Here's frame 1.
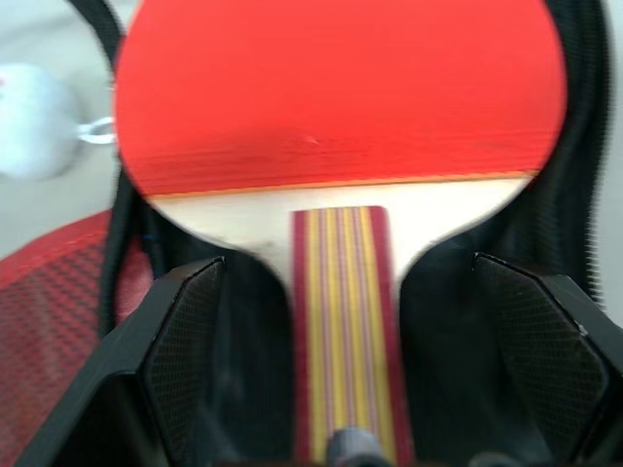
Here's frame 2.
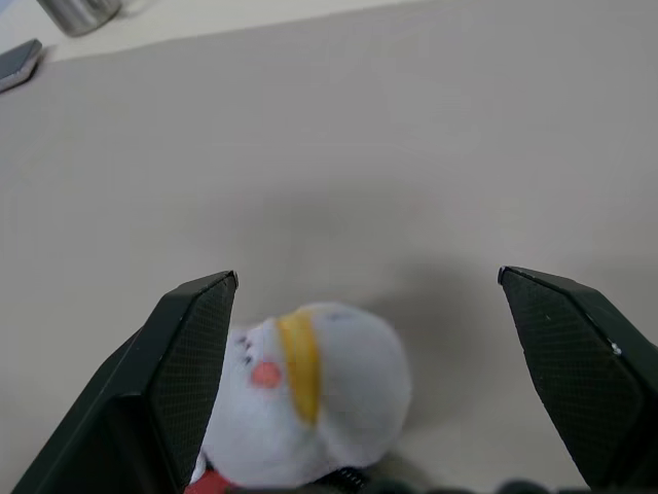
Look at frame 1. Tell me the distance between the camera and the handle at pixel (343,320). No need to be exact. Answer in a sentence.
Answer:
Relative to the camera, the handle at pixel (343,320) sits at a depth of 10 centimetres.
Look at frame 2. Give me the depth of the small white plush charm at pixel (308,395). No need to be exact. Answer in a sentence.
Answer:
From the lens, the small white plush charm at pixel (308,395) is about 12 centimetres away.
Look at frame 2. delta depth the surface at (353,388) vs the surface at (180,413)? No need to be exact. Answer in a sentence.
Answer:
The front-to-back separation from the surface at (180,413) back to the surface at (353,388) is 5 centimetres.
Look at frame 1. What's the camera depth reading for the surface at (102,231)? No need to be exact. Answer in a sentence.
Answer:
Seen from the camera, the surface at (102,231) lies at a depth of 14 centimetres.
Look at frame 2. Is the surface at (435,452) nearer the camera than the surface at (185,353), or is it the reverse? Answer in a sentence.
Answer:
Of the surface at (435,452) and the surface at (185,353), the camera is closer to the surface at (185,353).
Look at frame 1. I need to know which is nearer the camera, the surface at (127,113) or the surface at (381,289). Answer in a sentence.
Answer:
When the surface at (127,113) and the surface at (381,289) are compared by distance to the camera, the closer is the surface at (381,289).
